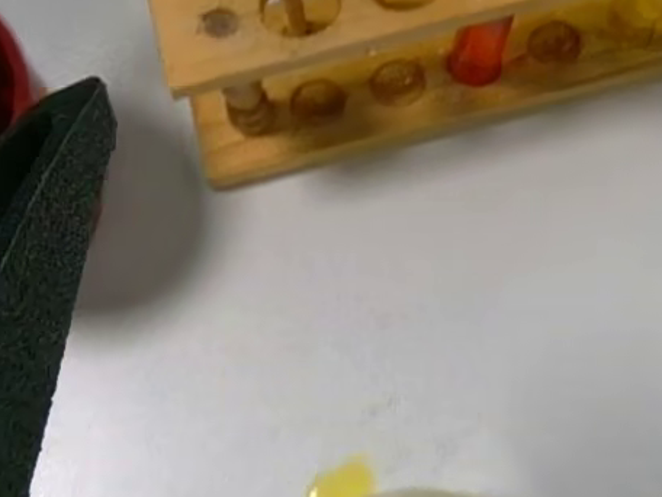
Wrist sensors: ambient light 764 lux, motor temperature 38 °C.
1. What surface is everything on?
Things are on a smooth, whitish surface.
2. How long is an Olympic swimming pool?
An Olympic swimming pool is 50 metres long.
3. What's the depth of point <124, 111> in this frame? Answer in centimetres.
around 35.3 cm
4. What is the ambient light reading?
The ambient light reading is 764 lux.
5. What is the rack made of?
Wood
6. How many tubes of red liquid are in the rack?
One
